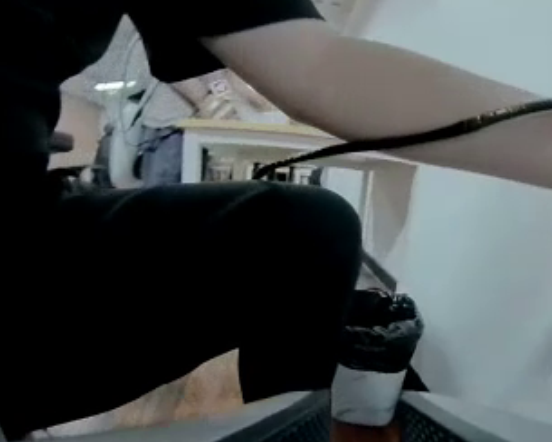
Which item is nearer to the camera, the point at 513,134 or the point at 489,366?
the point at 513,134

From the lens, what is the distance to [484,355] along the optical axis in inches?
14.35

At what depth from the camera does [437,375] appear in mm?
519

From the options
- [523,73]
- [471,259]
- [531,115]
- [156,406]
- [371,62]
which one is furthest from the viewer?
[156,406]

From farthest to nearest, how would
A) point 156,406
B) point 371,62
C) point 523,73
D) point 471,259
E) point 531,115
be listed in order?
point 156,406
point 471,259
point 523,73
point 371,62
point 531,115

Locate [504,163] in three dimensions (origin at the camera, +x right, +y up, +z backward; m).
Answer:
(0.155, 0.047, -0.148)

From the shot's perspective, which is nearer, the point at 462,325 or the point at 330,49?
the point at 330,49

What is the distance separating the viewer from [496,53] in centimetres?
38.2

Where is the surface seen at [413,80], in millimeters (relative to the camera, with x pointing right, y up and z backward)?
(89, 103, -168)

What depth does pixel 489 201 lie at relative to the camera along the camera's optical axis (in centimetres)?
39.9

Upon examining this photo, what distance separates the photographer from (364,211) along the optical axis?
1977mm

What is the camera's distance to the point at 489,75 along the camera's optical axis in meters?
0.405

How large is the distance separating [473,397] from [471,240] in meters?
0.334

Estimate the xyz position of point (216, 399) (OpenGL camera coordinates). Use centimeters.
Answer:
(-19.6, -48.8, -70.2)

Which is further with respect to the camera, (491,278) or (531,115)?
(491,278)

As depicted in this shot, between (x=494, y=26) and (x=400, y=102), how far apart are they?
50.0 cm

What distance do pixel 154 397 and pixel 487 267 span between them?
0.920 metres

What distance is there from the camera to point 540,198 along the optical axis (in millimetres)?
280

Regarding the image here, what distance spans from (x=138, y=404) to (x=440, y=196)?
3.243ft

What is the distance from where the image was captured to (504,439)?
4.1cm

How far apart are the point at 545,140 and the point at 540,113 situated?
0.020m

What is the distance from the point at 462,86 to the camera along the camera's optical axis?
15.4 centimetres

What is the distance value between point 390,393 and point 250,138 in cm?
97.0
